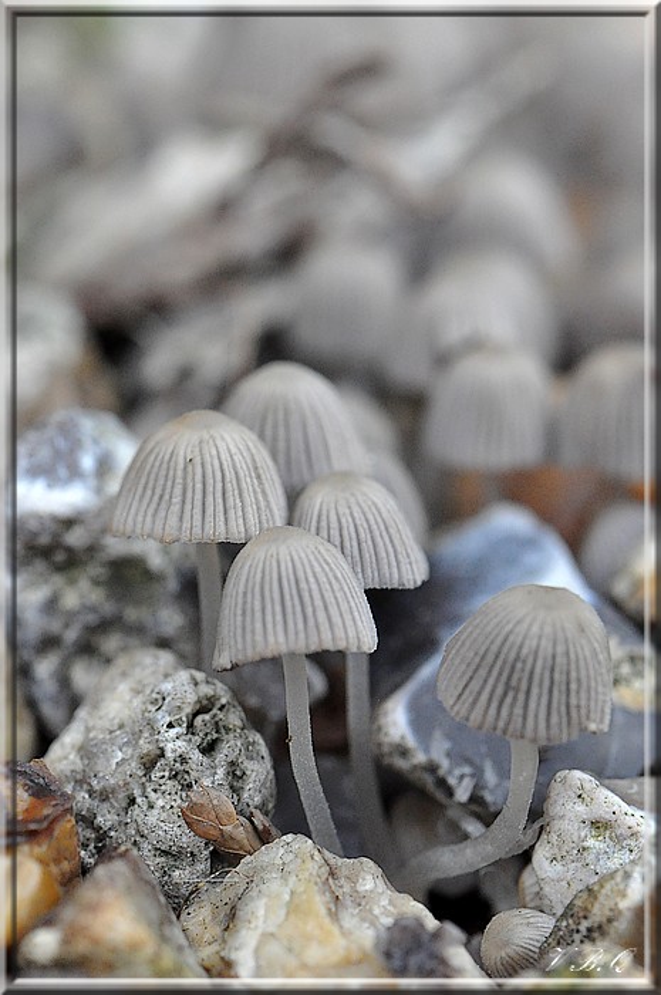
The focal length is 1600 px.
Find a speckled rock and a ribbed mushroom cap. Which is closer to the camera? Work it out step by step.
Speckled rock: at (87, 565), depth ≈ 12.0 cm
Ribbed mushroom cap: at (199, 483), depth ≈ 9.8 cm
Comparison: 9.8 < 12.0
Answer: ribbed mushroom cap
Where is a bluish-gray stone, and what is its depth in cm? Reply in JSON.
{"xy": [427, 637], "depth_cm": 11.4}
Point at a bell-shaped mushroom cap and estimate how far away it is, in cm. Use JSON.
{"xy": [529, 667], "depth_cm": 8.9}
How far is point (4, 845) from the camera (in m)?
0.09
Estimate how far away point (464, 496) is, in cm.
15.1
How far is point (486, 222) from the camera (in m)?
0.18
